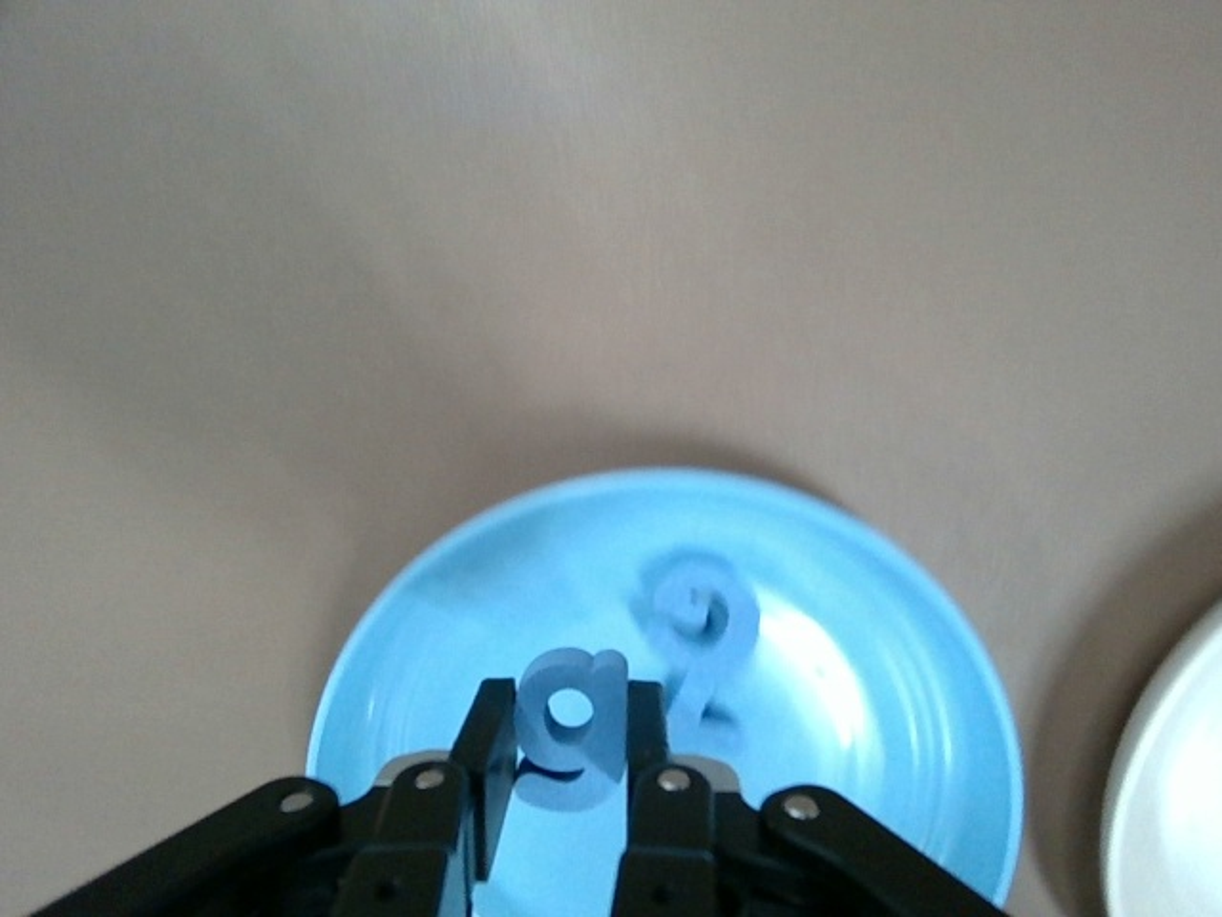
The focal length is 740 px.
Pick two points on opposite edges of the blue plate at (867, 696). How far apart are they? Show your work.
Real size ≈ 16.8 cm
Edge pixels: (370, 610), (1009, 711)
Size in pixels = sqrt((1009 - 370)^2 + (711 - 610)^2) = 647 px
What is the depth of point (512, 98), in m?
0.197
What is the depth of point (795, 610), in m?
0.212
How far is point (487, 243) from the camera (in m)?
0.203
